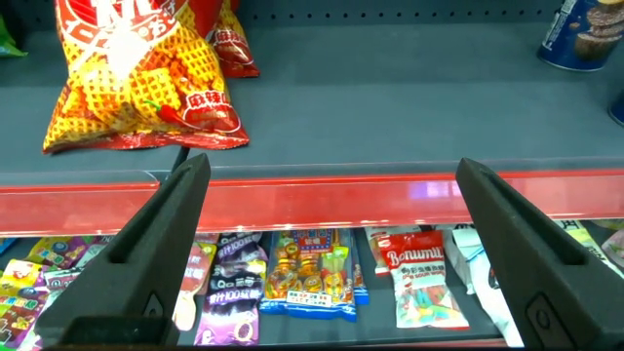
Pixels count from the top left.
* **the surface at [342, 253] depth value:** 24.2 inches
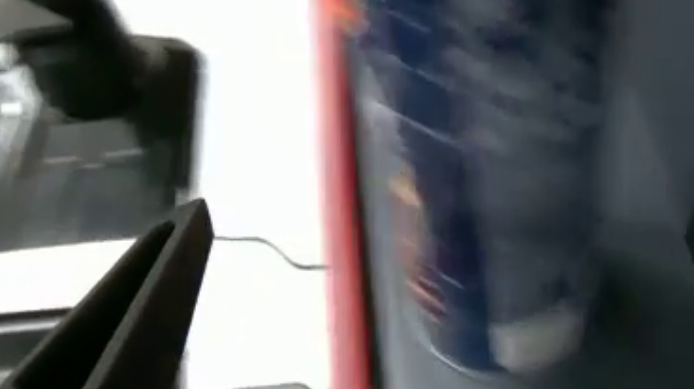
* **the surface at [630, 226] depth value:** 9.5 inches
